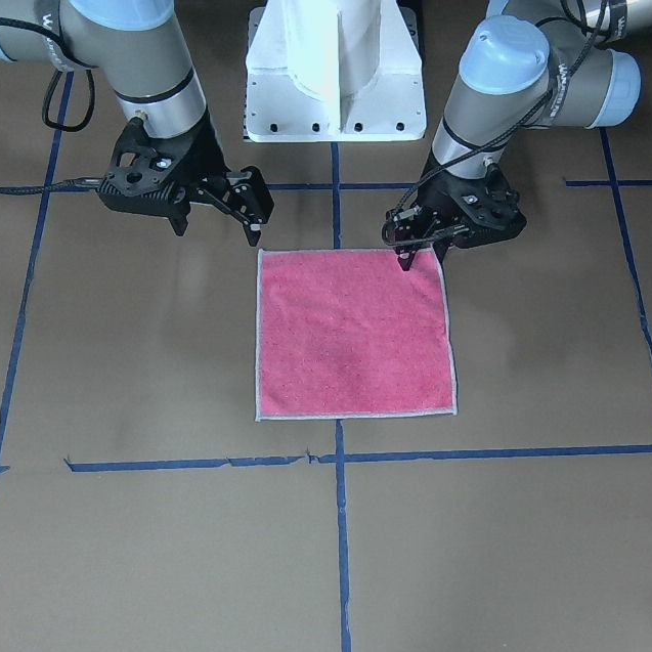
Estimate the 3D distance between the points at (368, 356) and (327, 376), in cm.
5.8
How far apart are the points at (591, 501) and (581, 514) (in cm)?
2.1
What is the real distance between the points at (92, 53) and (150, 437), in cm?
42.5
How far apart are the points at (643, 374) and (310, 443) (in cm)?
42.5
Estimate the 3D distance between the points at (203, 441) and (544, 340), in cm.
44.4
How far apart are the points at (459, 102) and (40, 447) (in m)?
0.61
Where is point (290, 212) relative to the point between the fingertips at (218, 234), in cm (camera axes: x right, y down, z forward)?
6.3, -6.0, 14.8
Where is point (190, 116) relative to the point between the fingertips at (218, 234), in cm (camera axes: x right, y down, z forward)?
1.7, -7.5, -17.4
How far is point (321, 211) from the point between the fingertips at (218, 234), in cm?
19.4
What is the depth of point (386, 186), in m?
1.00
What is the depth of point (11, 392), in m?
0.85
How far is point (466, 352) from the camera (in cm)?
89.8
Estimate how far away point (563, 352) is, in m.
0.91
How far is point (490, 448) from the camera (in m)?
0.84
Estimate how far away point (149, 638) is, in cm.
74.7
